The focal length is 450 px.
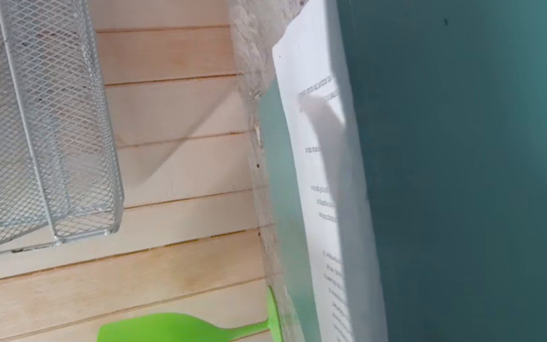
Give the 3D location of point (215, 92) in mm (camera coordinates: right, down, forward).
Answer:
(-64, -90, 581)

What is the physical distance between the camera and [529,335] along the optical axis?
0.263ft

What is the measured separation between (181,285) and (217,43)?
28.6cm

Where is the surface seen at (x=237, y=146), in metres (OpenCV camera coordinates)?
(-0.040, -0.028, 0.594)

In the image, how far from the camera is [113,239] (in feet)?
1.921

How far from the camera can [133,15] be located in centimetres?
55.6

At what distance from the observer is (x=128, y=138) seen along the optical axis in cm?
57.3

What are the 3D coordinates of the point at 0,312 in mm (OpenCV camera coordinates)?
(-294, 150, 577)

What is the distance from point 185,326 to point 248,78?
24.3 cm

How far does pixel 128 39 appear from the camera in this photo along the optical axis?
55.8 cm

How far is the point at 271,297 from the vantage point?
497 millimetres

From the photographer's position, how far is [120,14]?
1.817 ft

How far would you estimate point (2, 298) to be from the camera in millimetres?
575

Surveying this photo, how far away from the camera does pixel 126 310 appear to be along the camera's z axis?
59.9 centimetres
